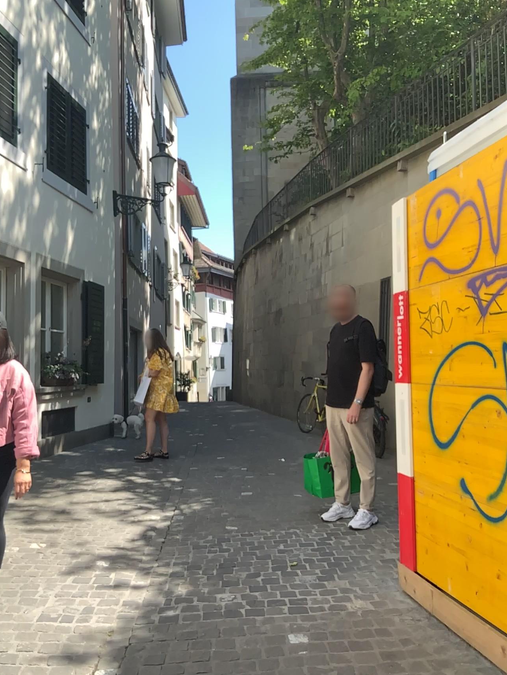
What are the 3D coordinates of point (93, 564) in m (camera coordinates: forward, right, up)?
(4.02, -1.02, -1.45)

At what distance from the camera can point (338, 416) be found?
4965mm

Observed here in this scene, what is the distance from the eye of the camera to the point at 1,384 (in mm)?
3269

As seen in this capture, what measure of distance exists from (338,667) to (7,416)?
1997 mm

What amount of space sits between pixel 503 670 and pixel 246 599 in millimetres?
1363

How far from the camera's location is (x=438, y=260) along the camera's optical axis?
122 inches

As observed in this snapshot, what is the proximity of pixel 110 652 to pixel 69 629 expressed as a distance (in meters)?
0.36

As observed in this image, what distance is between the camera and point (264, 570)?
383 centimetres

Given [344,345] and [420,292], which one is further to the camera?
[344,345]

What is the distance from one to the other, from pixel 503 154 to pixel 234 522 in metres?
3.45

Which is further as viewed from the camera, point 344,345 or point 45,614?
point 344,345

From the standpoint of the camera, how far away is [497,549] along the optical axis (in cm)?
260

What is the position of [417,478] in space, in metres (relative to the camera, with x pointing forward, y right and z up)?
(3.34, 0.87, -0.75)

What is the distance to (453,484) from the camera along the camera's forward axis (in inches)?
116

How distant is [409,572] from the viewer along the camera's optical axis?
3367mm

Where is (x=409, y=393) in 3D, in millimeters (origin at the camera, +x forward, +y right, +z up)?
(3386, 835, -300)

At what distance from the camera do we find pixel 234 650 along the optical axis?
2.81 metres

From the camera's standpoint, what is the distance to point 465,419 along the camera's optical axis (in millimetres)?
2849

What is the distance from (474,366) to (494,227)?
603 mm

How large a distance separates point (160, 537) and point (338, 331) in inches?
80.6
